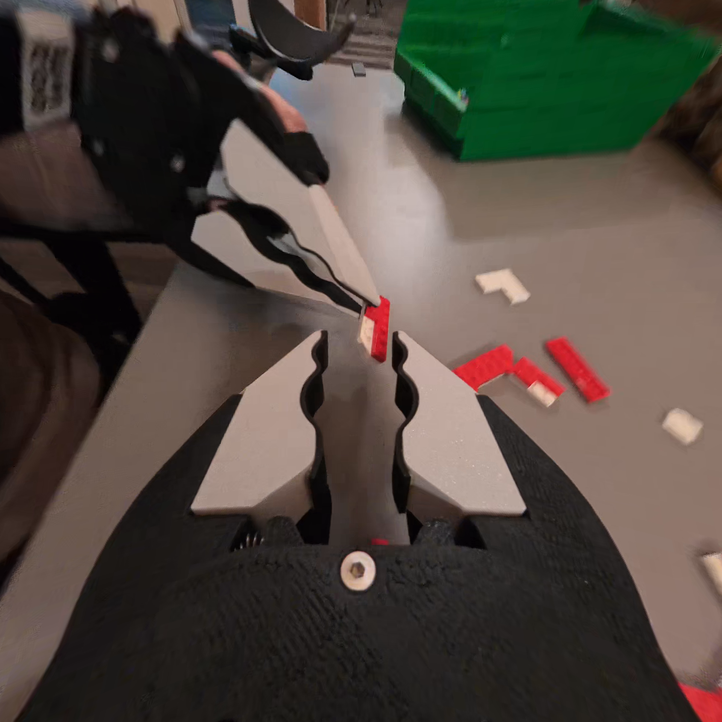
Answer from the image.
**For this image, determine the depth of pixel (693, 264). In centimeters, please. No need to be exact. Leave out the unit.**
29

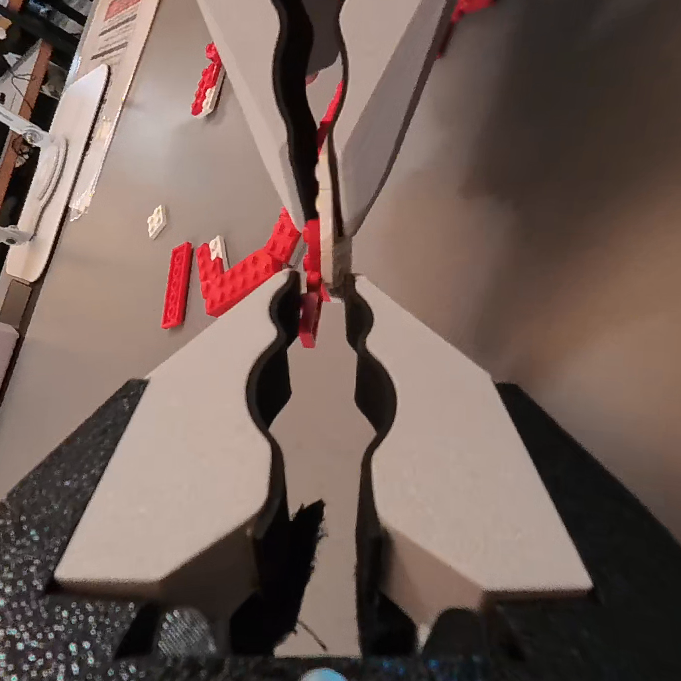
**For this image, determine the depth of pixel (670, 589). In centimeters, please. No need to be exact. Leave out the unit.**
7

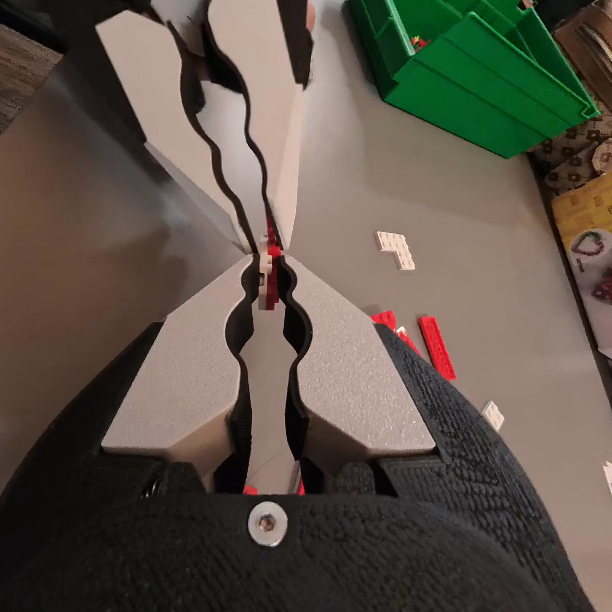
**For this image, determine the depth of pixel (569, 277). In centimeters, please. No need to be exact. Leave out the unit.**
48

